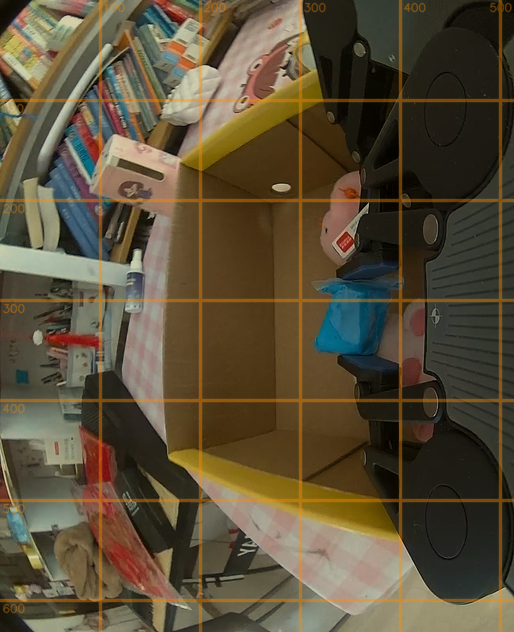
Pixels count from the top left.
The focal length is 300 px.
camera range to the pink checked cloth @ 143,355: 48.8 centimetres.
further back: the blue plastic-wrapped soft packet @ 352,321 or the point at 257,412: The point at 257,412.
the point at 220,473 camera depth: 15.8 centimetres.
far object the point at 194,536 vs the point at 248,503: The point at 194,536.
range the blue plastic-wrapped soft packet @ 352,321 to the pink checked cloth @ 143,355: 44.9 centimetres.
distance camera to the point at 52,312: 59.2 centimetres.
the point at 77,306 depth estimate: 59.6 centimetres.
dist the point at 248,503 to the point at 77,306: 58.6 centimetres.
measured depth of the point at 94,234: 51.5 centimetres.
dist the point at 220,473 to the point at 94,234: 55.5 centimetres.
